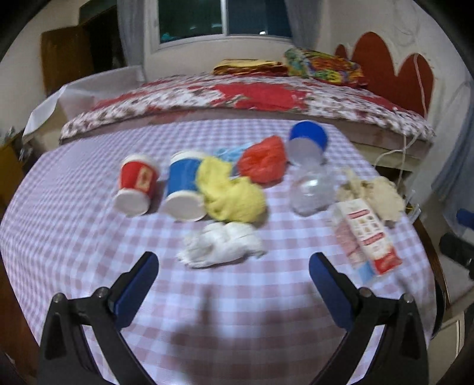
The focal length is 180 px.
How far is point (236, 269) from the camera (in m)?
0.19
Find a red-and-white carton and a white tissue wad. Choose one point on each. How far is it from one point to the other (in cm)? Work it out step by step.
Red-and-white carton: pixel (366, 240), depth: about 15.9 cm
White tissue wad: pixel (220, 248), depth: about 17.5 cm
Gap in the image plane: about 16.1 cm
Depth gap = 17.5 - 15.9 = 1.6 cm
Straight-line distance = sqrt(gap in the image plane^2 + depth gap^2) = sqrt(16.1^2 + 1.6^2) = 16.2 cm
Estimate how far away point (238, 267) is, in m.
0.19
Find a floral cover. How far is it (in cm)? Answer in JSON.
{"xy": [252, 97], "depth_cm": 51.7}
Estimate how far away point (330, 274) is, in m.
0.08
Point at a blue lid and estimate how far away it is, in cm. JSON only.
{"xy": [310, 131], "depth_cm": 27.3}
